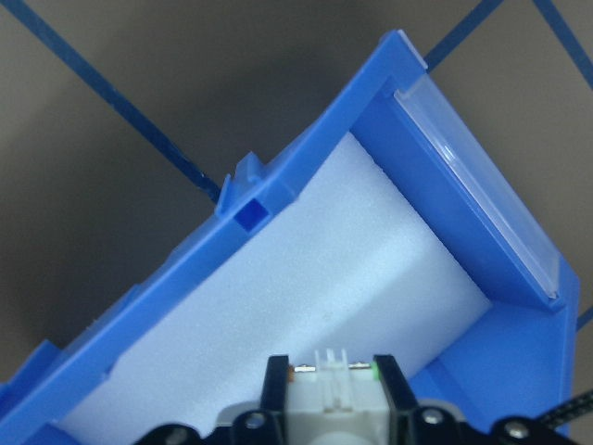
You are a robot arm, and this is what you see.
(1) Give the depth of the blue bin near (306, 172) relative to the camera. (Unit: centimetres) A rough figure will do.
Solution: approximately 16 cm
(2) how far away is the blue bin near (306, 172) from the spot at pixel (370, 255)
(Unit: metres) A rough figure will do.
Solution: approximately 0.14 m
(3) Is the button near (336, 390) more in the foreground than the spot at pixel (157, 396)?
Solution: yes
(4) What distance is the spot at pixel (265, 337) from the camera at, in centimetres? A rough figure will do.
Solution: approximately 29 cm
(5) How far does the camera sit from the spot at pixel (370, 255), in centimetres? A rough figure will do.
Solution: approximately 29 cm
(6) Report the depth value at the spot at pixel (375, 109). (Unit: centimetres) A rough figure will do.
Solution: approximately 23 cm
